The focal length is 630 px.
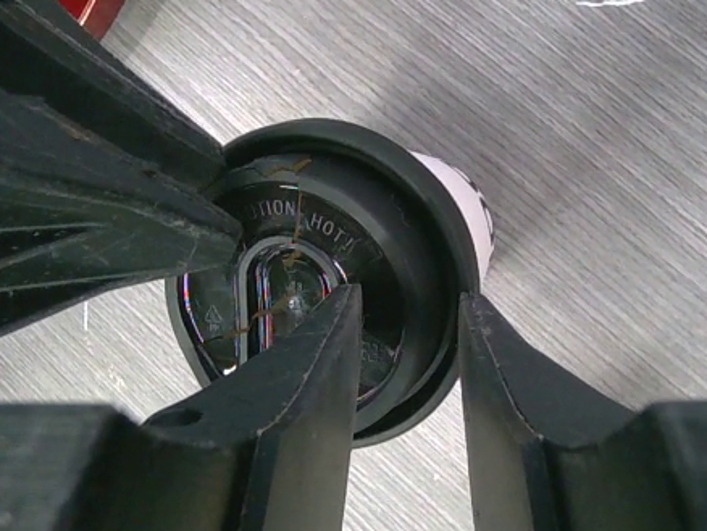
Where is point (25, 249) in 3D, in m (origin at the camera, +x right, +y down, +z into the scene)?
(-0.057, -0.003, 0.116)

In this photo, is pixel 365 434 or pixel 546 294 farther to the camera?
pixel 546 294

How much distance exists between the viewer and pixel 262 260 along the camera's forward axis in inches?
6.28

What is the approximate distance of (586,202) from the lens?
242mm

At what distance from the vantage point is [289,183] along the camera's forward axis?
150 mm

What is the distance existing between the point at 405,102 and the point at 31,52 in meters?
0.170

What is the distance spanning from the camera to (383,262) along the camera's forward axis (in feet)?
0.481

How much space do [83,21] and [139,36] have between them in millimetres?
28

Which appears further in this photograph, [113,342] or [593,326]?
[113,342]

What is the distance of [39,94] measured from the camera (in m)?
0.123

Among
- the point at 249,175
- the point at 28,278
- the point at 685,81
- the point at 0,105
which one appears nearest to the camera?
the point at 0,105

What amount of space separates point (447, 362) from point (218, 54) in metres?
0.199

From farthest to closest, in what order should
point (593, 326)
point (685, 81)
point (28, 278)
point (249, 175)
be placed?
point (593, 326) → point (685, 81) → point (249, 175) → point (28, 278)

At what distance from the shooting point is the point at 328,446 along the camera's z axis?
0.326 ft

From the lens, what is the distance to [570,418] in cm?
7.3

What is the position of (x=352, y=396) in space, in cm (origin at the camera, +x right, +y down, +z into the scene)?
(0.0, 2.6, 13.0)

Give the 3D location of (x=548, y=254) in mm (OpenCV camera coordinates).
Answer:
(79, -5, 252)

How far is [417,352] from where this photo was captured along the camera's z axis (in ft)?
0.490

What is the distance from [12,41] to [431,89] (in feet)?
0.574

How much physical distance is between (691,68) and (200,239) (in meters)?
0.188

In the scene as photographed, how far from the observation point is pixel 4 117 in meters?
0.094

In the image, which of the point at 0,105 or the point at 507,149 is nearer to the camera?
the point at 0,105

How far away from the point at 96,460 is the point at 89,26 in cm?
29.8
